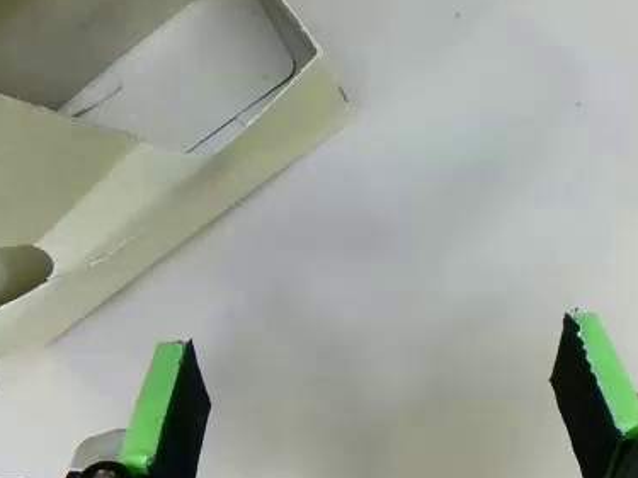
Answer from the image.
Looking at this photo, what's the depth of the surface at (506, 46) (millimeters)? No need to be exact.
about 229 mm
How far apart, point to point, are the surface at (506, 46) and the surface at (176, 211) (millimeters)? No need to be exact.
about 142 mm
Which one is deeper in the image, the surface at (170, 121) or the surface at (176, 211)?
the surface at (170, 121)
how far away is the surface at (461, 84) from the camera in this shot
[millimeters] No need to be exact.
about 233 mm
Are the camera and the surface at (174, 28) less than 120 mm apart?
no
Tell me how far into the scene the surface at (575, 221) sits, measured from the camera. [millimeters] No need to be exact.
about 226 mm
the depth at the surface at (160, 45) (millimeters)? No need to be exact.
about 255 mm
Distance between the surface at (170, 121) and the surface at (575, 221) please
[millimeters] No need to be exact.
about 171 mm
